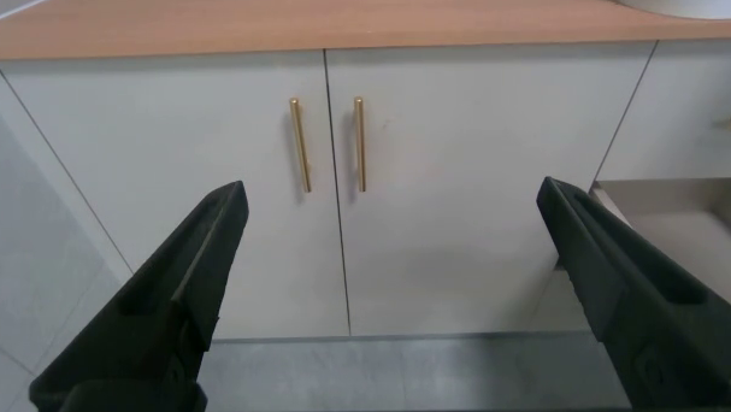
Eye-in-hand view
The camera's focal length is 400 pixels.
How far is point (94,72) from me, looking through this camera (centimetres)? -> 47.3 cm.
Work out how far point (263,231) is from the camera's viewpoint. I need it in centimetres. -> 66.3 cm.
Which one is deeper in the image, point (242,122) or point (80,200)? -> Point (80,200).
